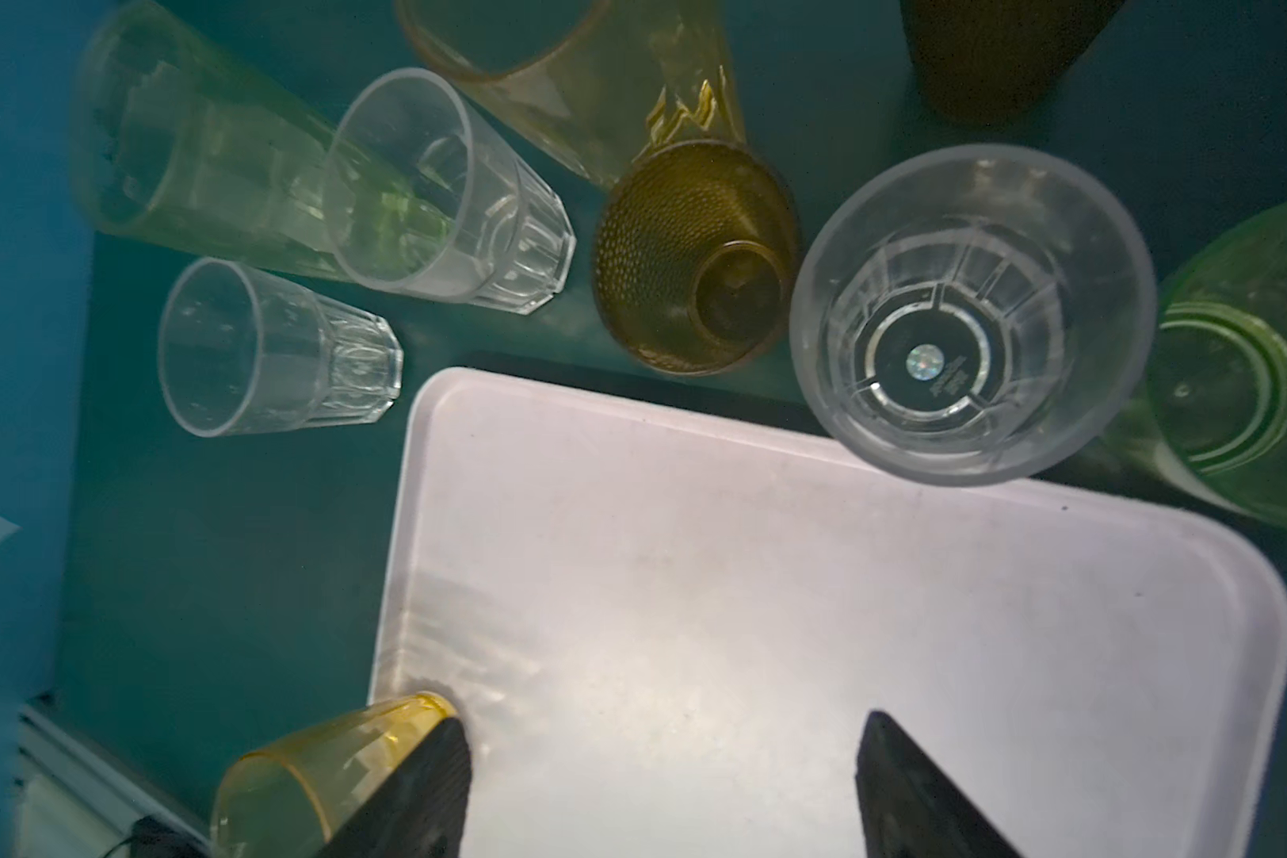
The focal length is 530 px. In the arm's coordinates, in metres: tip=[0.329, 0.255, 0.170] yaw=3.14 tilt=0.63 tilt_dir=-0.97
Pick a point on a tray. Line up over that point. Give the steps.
Tray: pixel (669, 589)
Where the gripper would land: (786, 589)
Error right in the image: about -0.056 m
Error up in the image: about -0.004 m
Image right, in the arm's axes = (cos(yaw), sin(yaw)) = (cos(3.14), sin(3.14)) = (-1.000, 0.002)
Image up, in the arm's axes = (-sin(yaw), cos(yaw)) = (-0.002, -1.000)
Move = error right * image right + error up * image up = -0.056 * (-1.000, 0.002) + (-0.004) * (-0.002, -1.000) = (0.056, 0.004) m
Goal = tip + move = (0.329, 0.255) + (0.056, 0.004) = (0.385, 0.259) m
Distance to move = sqrt(0.056^2 + 0.004^2) = 0.056 m
Lined up already (within 0.02 m)? 0.056 >= 0.02, so no
